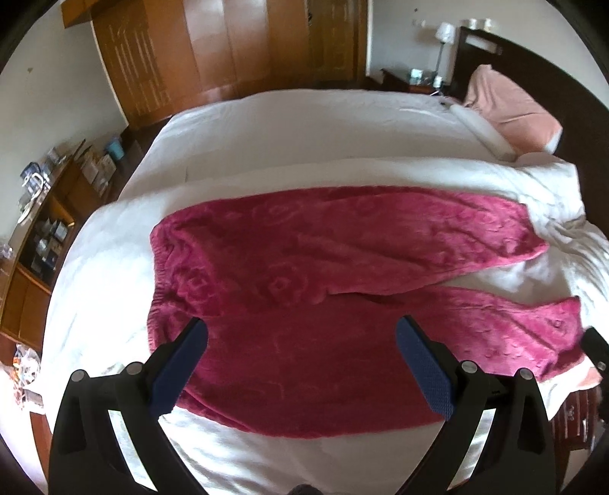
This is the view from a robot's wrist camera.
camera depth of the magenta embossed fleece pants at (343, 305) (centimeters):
34.1
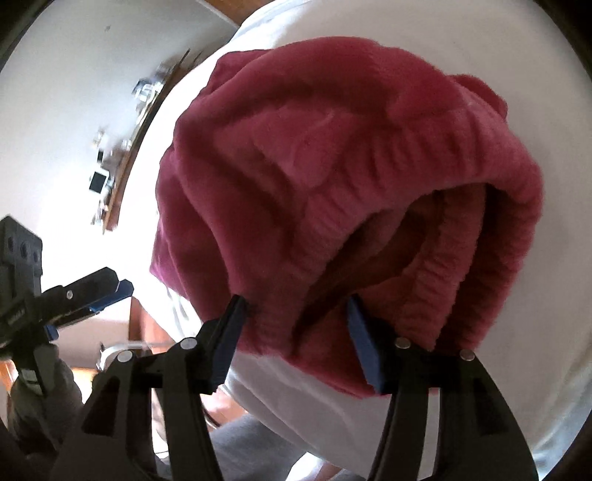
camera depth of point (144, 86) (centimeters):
167.8
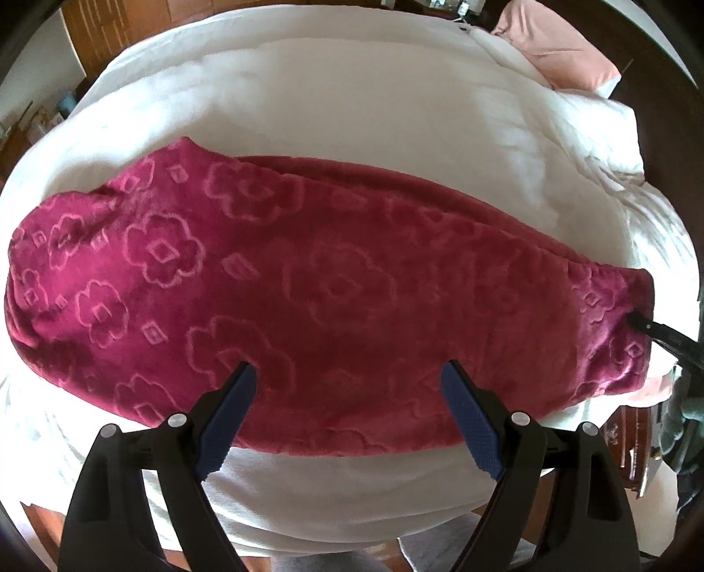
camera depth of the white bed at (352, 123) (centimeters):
29.1
